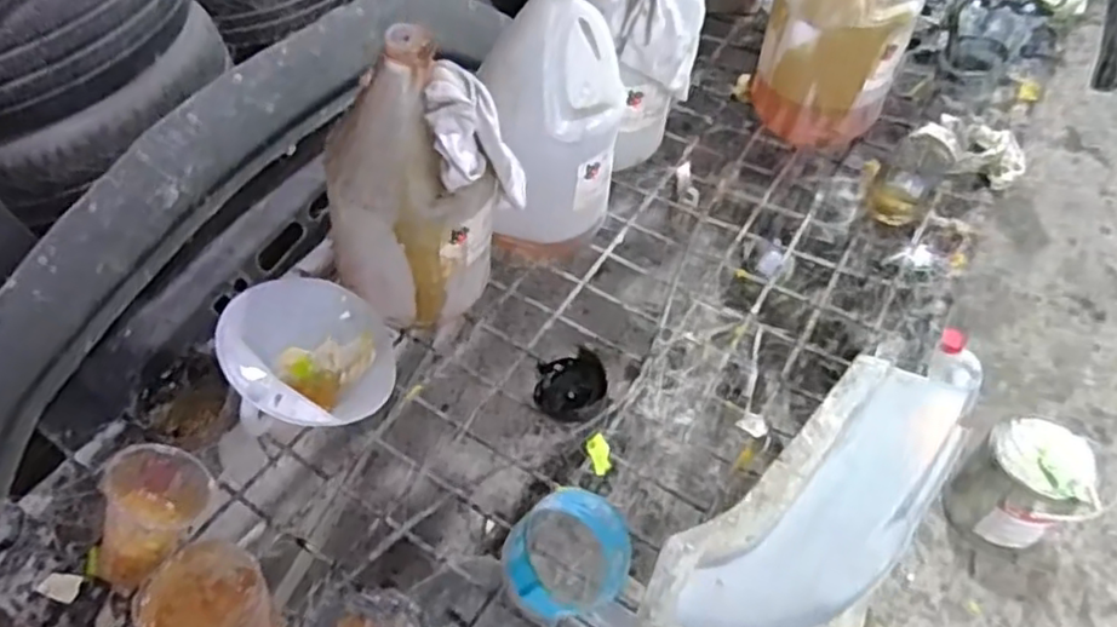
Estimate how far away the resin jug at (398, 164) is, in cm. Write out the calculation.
Endpoints: (396, 22), (427, 330)
True size: about 28.0 cm
Size in pixels = sqrt((427 - 396)^2 + (330 - 22)^2) = 310 px
Focal length: about 770 px
Depth = focal length * true size / size in pixels = 770 * 28.0 / 310 = 69.5 cm
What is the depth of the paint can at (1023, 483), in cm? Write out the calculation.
Endpoints: (943, 500), (1101, 500)
True size: about 27.2 cm
Size in pixels = 1101 - 943 = 158 px
Depth = focal length * true size / size in pixels = 770 * 27.2 / 158 = 132.6 cm
